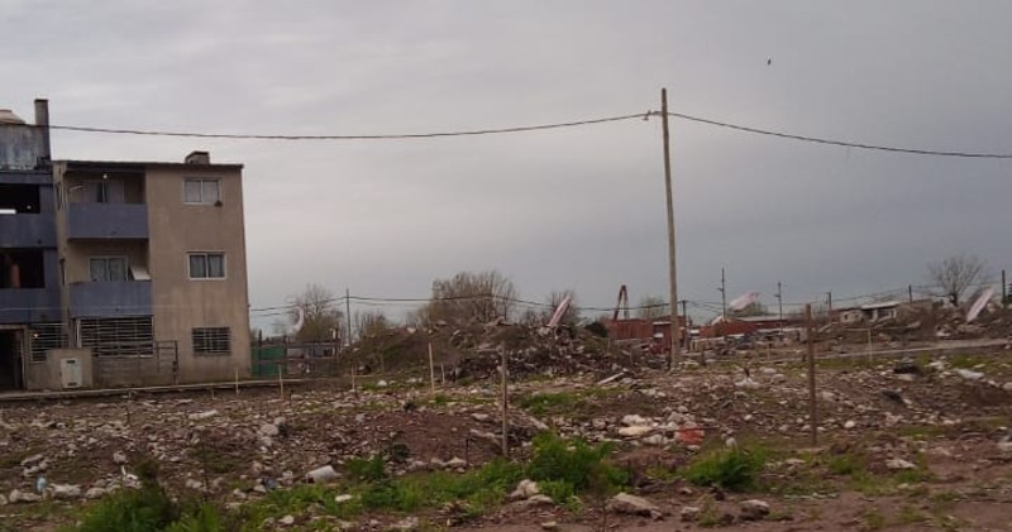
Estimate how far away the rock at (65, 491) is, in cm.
1253.9
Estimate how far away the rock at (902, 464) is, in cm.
1186.7
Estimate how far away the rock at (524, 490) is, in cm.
1075.8
